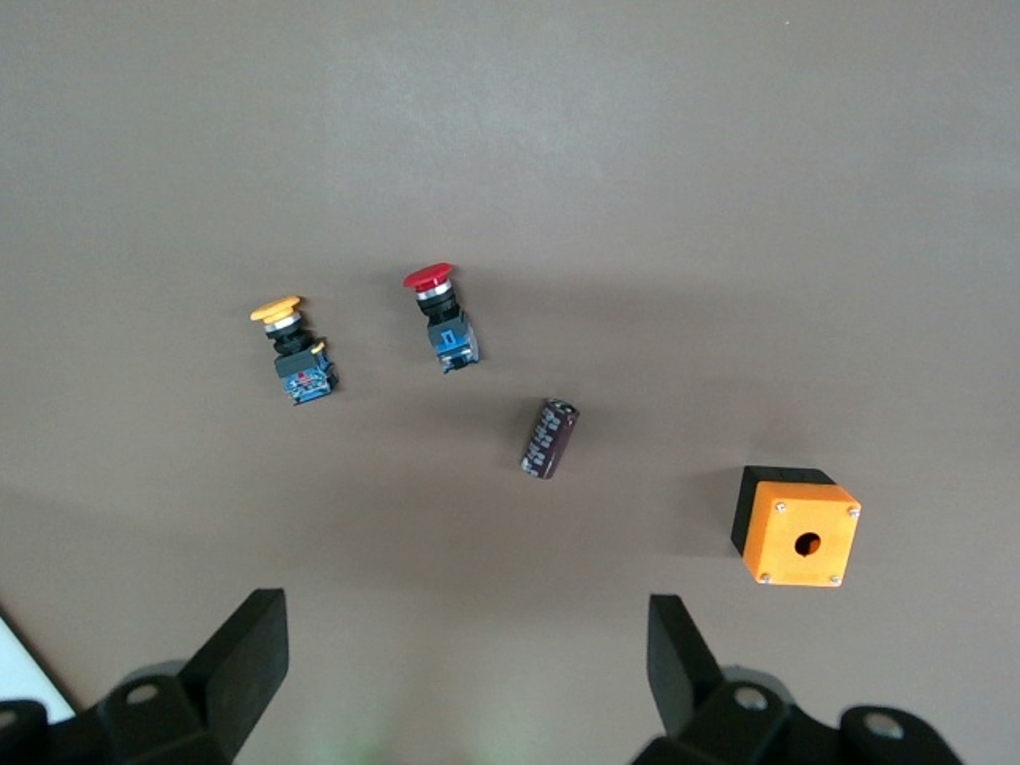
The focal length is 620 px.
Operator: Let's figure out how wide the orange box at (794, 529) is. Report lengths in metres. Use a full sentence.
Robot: The breadth of the orange box at (794, 529) is about 0.095 m.
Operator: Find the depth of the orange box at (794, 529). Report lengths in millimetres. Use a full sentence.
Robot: Seen from the camera, the orange box at (794, 529) lies at a depth of 487 mm.
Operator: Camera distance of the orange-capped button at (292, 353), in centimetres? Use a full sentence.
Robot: The distance from the camera to the orange-capped button at (292, 353) is 47.9 cm.
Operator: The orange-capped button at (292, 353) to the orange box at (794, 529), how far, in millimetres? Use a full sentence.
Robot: The direct distance between the orange-capped button at (292, 353) and the orange box at (794, 529) works out to 419 mm.
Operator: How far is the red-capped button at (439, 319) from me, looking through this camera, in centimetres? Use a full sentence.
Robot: Looking through the camera, the red-capped button at (439, 319) is about 47.0 cm away.
